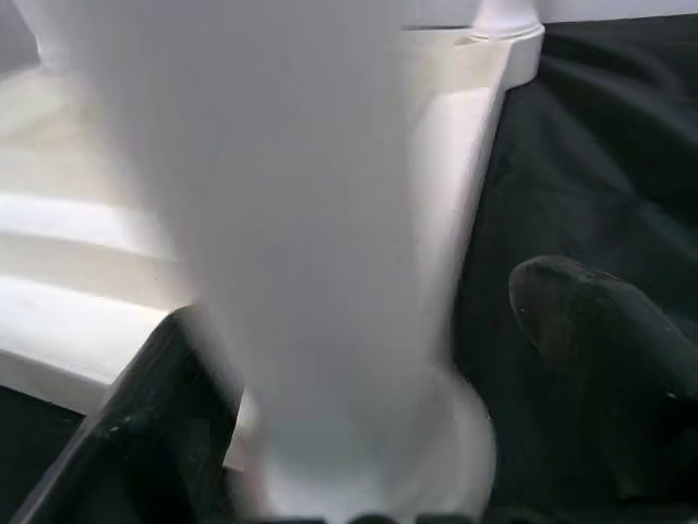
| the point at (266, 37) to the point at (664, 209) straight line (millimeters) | 223 |
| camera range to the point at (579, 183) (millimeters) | 241 |
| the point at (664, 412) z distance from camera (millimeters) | 61 |
